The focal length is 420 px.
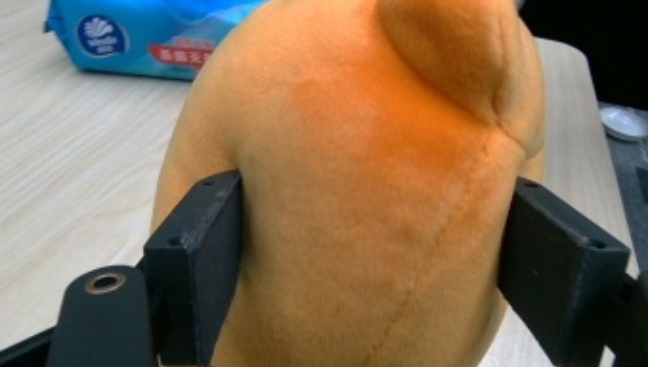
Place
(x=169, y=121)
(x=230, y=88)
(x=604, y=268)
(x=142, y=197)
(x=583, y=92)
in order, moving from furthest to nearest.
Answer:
1. (x=583, y=92)
2. (x=169, y=121)
3. (x=142, y=197)
4. (x=230, y=88)
5. (x=604, y=268)

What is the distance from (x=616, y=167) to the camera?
128.2 cm

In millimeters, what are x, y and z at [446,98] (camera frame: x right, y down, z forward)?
(22, -16, 75)

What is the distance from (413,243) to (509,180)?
0.074 feet

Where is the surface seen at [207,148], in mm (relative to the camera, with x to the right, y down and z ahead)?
(-25, -7, 88)

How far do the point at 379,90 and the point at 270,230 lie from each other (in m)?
0.033

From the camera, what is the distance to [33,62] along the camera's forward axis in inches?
11.80

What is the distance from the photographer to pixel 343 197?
72mm

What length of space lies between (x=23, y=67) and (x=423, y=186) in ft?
1.088

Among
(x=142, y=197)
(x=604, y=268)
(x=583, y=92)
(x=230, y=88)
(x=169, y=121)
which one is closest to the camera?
(x=604, y=268)

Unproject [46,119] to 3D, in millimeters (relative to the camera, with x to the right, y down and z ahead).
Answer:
(-170, -39, 252)

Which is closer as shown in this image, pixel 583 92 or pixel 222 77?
pixel 222 77

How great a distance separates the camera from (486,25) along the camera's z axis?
0.069 m

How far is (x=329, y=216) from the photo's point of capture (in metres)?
0.073

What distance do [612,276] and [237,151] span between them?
67 millimetres

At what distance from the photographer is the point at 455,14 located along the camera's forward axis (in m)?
0.069

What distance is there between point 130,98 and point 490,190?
262 millimetres

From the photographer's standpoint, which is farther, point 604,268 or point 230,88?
point 230,88

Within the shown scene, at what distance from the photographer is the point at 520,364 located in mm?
161

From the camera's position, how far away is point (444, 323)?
7.6 cm

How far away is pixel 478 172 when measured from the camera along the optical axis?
72mm

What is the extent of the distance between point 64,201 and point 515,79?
21.3 cm

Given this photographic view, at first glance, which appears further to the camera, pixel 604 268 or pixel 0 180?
pixel 0 180
